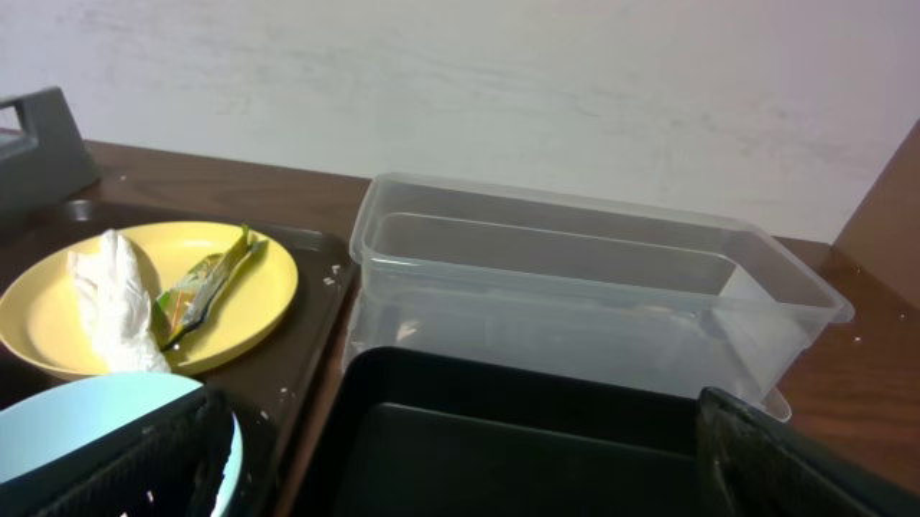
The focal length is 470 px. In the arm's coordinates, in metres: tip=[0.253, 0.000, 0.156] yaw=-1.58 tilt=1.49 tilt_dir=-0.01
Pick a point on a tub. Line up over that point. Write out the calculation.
Tub: pixel (577, 287)
Going straight down, the gripper lands: below the image
Error right in the image ~ 0.074 m
Error up in the image ~ 0.159 m
Image right, in the arm's axes = (cos(yaw), sin(yaw)) = (cos(-1.58), sin(-1.58)) = (-0.009, -1.000)
Image up, in the arm's axes = (-sin(yaw), cos(yaw)) = (1.000, -0.009)
Move = error right * image right + error up * image up = 0.074 * (-0.009, -1.000) + 0.159 * (1.000, -0.009) = (0.158, -0.075) m
New position = tip + move = (0.253, 0.000) + (0.158, -0.075) = (0.411, -0.075) m
Distance to move = sqrt(0.158**2 + (-0.075)**2) = 0.175 m
Lined up before moving (within 0.02 m)? 0.175 >= 0.02, so no
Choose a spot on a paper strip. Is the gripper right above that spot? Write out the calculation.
Paper strip: pixel (117, 310)
Going straight down, the gripper lands: below the image
Error right in the image ~ -0.204 m
Error up in the image ~ 0.167 m
Image right, in the arm's axes = (cos(yaw), sin(yaw)) = (cos(-1.58), sin(-1.58)) = (-0.009, -1.000)
Image up, in the arm's axes = (-sin(yaw), cos(yaw)) = (1.000, -0.009)
Move = error right * image right + error up * image up = -0.204 * (-0.009, -1.000) + 0.167 * (1.000, -0.009) = (0.169, 0.202) m
New position = tip + move = (0.253, 0.000) + (0.169, 0.202) = (0.422, 0.202) m
Distance to move = sqrt(0.169**2 + 0.202**2) = 0.263 m
Lined up (within 0.02 m)? 0.263 >= 0.02, so no
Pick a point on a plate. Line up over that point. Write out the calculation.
Plate: pixel (259, 287)
Going straight down, the gripper lands: below the image
Error right in the image ~ -0.143 m
Error up in the image ~ 0.239 m
Image right, in the arm's axes = (cos(yaw), sin(yaw)) = (cos(-1.58), sin(-1.58)) = (-0.009, -1.000)
Image up, in the arm's axes = (-sin(yaw), cos(yaw)) = (1.000, -0.009)
Move = error right * image right + error up * image up = -0.143 * (-0.009, -1.000) + 0.239 * (1.000, -0.009) = (0.240, 0.141) m
New position = tip + move = (0.253, 0.000) + (0.240, 0.141) = (0.493, 0.141) m
Distance to move = sqrt(0.240**2 + 0.141**2) = 0.278 m
Lined up before moving (within 0.02 m)? 0.278 >= 0.02, so no
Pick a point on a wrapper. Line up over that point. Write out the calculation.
Wrapper: pixel (201, 280)
Going straight down, the gripper lands: below the image
Error right in the image ~ -0.184 m
Error up in the image ~ 0.232 m
Image right, in the arm's axes = (cos(yaw), sin(yaw)) = (cos(-1.58), sin(-1.58)) = (-0.009, -1.000)
Image up, in the arm's axes = (-sin(yaw), cos(yaw)) = (1.000, -0.009)
Move = error right * image right + error up * image up = -0.184 * (-0.009, -1.000) + 0.232 * (1.000, -0.009) = (0.234, 0.182) m
New position = tip + move = (0.253, 0.000) + (0.234, 0.182) = (0.487, 0.182) m
Distance to move = sqrt(0.234**2 + 0.182**2) = 0.296 m
Lined up before moving (within 0.02 m)? 0.296 >= 0.02, so no
